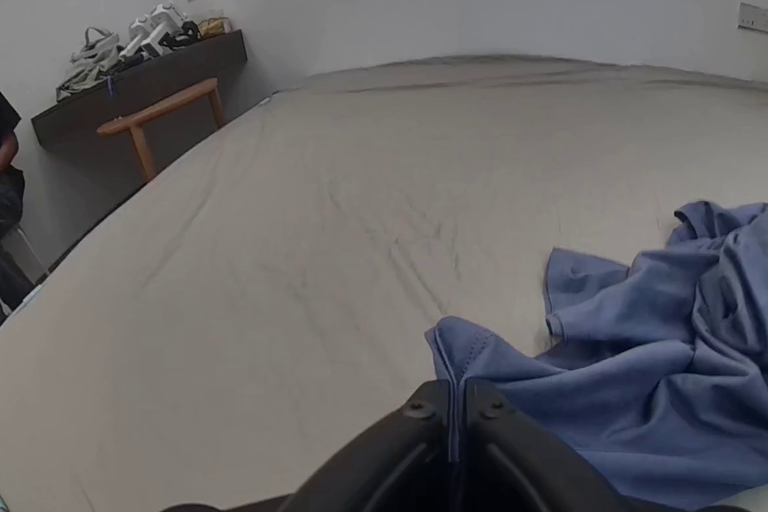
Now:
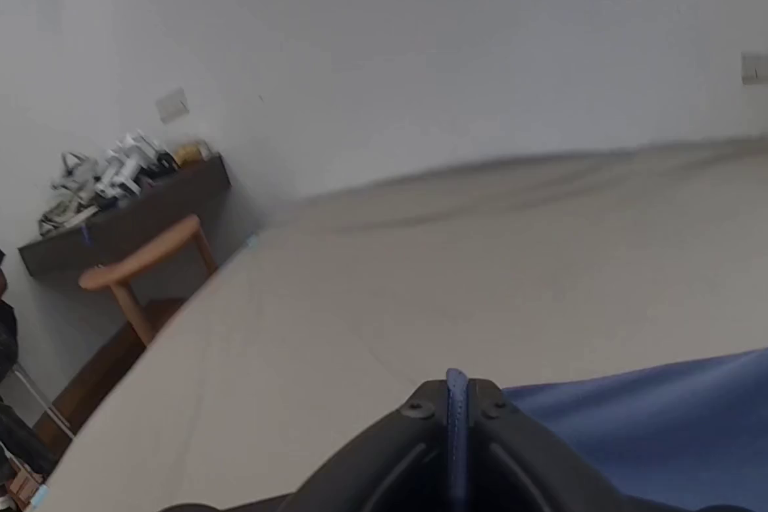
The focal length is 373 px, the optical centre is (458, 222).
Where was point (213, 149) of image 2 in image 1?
[235, 25]
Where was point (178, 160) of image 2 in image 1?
[201, 30]
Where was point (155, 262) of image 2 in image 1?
[174, 109]
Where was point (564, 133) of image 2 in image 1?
[563, 40]
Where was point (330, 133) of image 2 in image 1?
[348, 16]
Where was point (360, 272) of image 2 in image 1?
[363, 115]
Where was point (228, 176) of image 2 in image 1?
[246, 51]
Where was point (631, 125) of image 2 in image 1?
[625, 44]
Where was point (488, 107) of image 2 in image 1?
[496, 7]
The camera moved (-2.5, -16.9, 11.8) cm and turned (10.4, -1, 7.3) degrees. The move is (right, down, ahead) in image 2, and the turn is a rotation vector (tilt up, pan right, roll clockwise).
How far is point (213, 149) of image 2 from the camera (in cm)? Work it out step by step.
Same point in image 1: (235, 25)
Lens distortion: too large to triangulate
Estimated depth ≈ 123.9 cm
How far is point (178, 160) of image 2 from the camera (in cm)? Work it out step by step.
Same point in image 1: (201, 30)
Lens distortion: too large to triangulate
Estimated depth ≈ 111.1 cm
